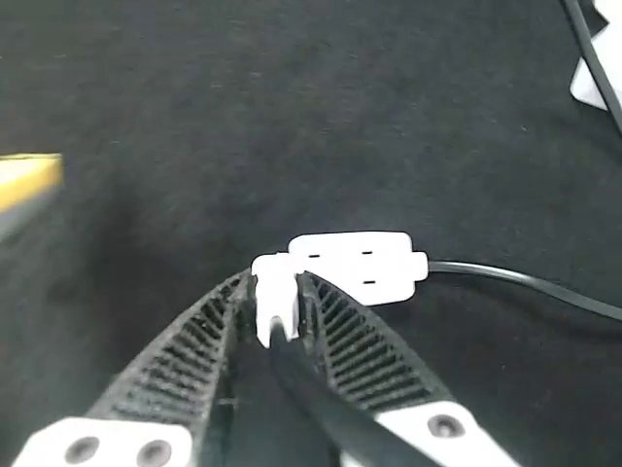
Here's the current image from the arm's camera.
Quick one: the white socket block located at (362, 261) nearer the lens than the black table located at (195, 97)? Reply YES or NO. YES
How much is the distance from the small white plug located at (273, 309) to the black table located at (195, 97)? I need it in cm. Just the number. 13.6
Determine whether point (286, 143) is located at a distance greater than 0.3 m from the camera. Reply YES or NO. NO
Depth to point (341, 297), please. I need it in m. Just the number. 0.118
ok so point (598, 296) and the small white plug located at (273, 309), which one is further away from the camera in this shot point (598, 296)
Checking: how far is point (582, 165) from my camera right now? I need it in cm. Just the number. 20.3
